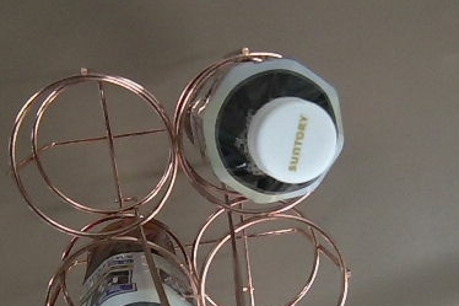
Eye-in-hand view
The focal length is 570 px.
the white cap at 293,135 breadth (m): 0.036
